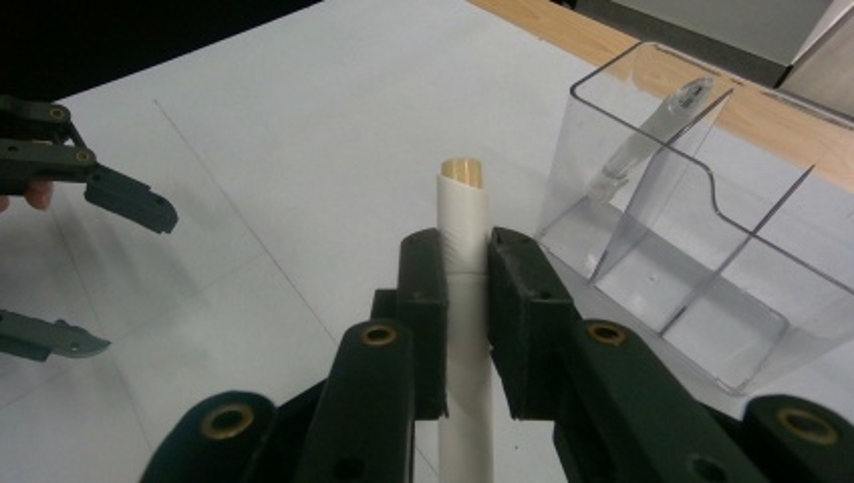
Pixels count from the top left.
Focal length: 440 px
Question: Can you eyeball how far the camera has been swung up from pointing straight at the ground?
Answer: 36 degrees

